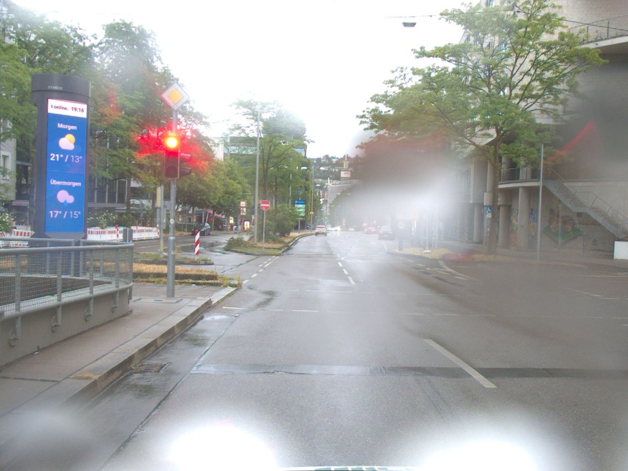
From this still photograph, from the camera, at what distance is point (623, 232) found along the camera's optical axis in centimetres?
3848

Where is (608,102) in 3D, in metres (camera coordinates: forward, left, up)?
(41.48, -19.58, 8.44)

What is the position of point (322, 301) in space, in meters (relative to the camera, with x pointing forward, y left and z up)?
(14.12, -0.19, -1.41)

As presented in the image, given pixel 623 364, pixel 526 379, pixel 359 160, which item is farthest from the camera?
pixel 359 160

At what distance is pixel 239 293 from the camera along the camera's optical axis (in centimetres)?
1545

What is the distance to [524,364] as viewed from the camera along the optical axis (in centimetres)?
759

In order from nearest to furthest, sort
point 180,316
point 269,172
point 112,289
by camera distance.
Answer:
point 112,289 → point 180,316 → point 269,172

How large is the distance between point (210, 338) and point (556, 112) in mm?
31728

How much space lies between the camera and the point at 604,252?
40.8 meters

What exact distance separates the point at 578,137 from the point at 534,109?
16.0m

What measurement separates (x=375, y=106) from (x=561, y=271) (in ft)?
66.3

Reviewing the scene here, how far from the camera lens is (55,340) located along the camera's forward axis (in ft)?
24.9

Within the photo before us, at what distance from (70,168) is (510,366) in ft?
43.1

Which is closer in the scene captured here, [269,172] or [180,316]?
[180,316]

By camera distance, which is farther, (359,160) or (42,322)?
(359,160)

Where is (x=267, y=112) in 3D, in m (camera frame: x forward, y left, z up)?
(47.89, 3.53, 8.82)

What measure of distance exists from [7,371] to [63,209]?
1131 centimetres

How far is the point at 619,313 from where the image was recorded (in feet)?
42.3

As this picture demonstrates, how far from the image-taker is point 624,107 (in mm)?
38426

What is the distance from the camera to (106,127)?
4948cm

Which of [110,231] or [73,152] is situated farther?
[110,231]

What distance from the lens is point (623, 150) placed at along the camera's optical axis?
5654 cm

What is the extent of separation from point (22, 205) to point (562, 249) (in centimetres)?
4137
